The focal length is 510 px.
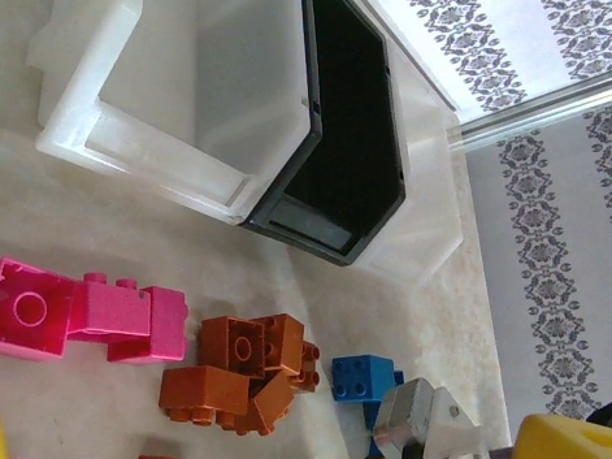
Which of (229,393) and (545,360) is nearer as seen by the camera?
(229,393)

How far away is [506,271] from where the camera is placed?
866 mm

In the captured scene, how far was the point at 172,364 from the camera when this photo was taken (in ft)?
0.847

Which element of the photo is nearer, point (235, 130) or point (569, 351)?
point (235, 130)

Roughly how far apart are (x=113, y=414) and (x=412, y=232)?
33.3cm

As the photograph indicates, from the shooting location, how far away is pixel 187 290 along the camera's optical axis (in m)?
0.281

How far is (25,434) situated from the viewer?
0.187 meters

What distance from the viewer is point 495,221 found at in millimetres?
902

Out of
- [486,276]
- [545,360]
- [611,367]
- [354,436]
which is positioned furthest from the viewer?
[486,276]

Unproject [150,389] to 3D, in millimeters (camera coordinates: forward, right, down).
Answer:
(243, -77, 79)

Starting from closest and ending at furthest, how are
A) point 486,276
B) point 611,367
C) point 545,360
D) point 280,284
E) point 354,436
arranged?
point 280,284, point 354,436, point 611,367, point 545,360, point 486,276

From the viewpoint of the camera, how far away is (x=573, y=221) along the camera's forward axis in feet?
2.732

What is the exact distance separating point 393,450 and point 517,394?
2.125 ft

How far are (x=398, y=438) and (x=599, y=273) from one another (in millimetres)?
680

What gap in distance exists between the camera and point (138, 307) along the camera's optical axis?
0.211 meters

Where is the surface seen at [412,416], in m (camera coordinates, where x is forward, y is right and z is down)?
(0.233, 0.048, 0.085)

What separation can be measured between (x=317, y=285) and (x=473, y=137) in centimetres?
65.5

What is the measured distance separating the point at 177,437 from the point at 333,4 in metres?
0.303

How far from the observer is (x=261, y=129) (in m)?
0.284

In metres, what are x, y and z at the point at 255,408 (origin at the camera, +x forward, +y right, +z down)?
(0.259, -0.026, 0.093)

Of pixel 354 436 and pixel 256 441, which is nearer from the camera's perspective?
pixel 256 441

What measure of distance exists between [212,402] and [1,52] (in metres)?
0.187

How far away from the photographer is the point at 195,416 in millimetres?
234
